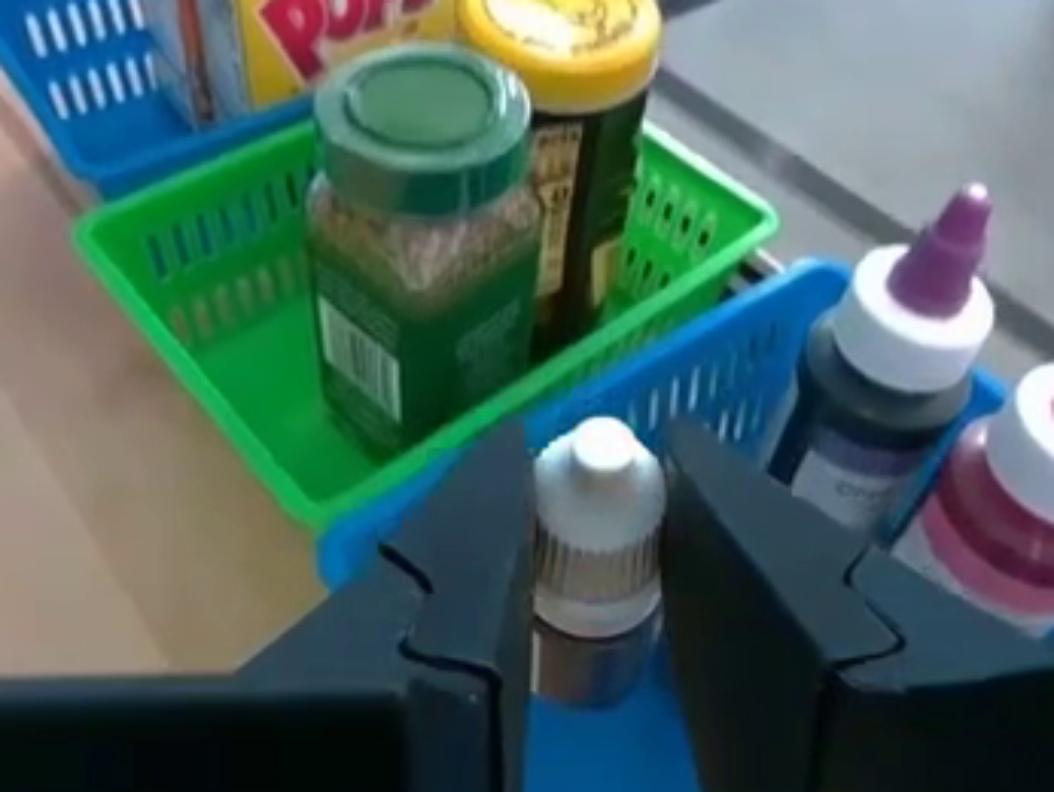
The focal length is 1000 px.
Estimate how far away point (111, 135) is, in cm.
36.2
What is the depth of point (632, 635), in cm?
10.3
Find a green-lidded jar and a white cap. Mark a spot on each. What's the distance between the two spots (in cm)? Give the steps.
Green-lidded jar: at (424, 211), depth ~ 19.8 cm
White cap: at (912, 354), depth ~ 18.6 cm
Gap across the image ~ 9.7 cm
Depth gap = 19.8 - 18.6 = 1.2 cm
Straight-line distance = sqrt(gap across the image**2 + depth gap**2) = sqrt(9.7**2 + 1.2**2) = 9.8 cm
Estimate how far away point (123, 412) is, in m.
0.279
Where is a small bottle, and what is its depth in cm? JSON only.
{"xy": [1022, 531], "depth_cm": 17.7}
